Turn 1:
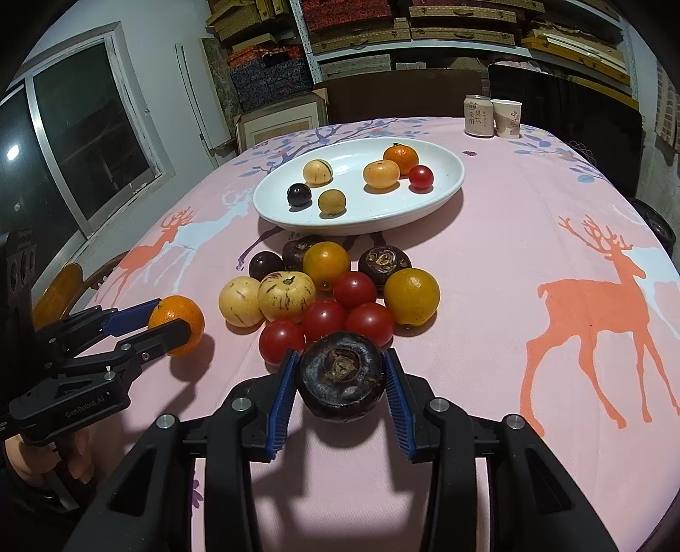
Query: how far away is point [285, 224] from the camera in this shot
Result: ~22.9 centimeters.
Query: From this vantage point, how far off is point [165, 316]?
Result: ~15.2 centimeters.
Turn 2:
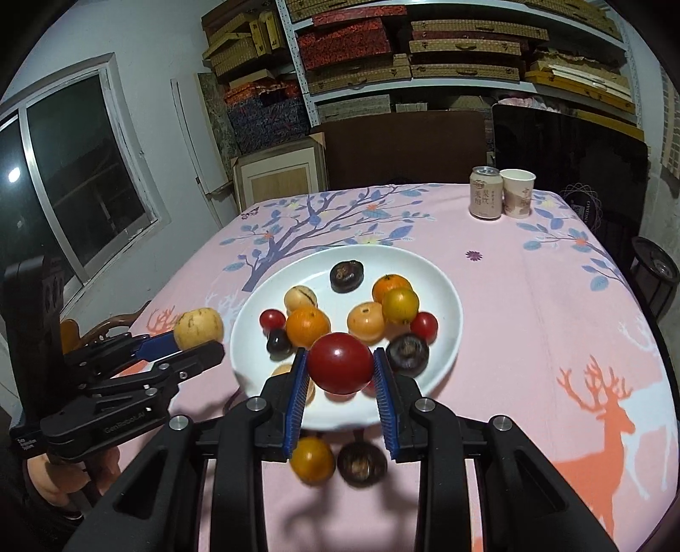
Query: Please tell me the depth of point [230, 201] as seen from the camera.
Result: ~158.0 centimeters.
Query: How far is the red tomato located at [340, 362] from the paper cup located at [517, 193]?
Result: ~46.7 centimeters.
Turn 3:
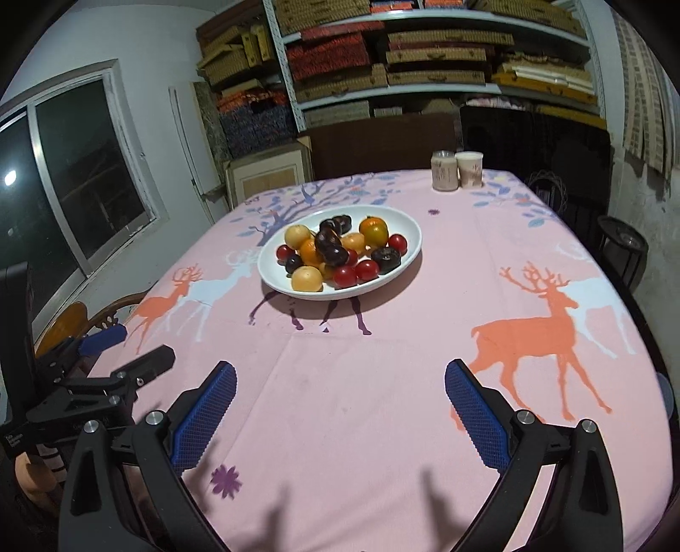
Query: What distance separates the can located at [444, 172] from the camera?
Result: ~53.7 centimeters.
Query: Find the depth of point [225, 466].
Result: ~18.7 centimeters.
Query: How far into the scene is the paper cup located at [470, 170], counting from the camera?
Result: ~52.2 centimeters.
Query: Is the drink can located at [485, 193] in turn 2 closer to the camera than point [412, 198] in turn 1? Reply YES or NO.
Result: NO.
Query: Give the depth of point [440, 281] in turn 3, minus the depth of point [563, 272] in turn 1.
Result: 16.7 centimeters.
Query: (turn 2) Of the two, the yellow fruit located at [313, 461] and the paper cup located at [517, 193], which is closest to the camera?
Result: The yellow fruit.
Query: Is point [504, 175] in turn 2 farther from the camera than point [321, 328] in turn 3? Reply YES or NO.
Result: YES.
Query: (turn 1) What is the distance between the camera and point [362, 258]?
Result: ~20.0 centimeters.
